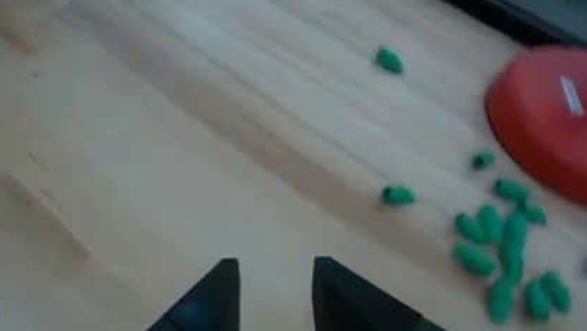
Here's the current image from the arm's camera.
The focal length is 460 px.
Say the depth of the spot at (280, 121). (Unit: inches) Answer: 12.3
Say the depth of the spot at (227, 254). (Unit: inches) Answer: 9.7
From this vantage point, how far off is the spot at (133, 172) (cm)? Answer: 26.1
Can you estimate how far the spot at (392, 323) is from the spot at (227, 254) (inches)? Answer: 7.2
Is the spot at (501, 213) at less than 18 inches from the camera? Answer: yes
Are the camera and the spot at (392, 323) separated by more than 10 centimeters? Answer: no
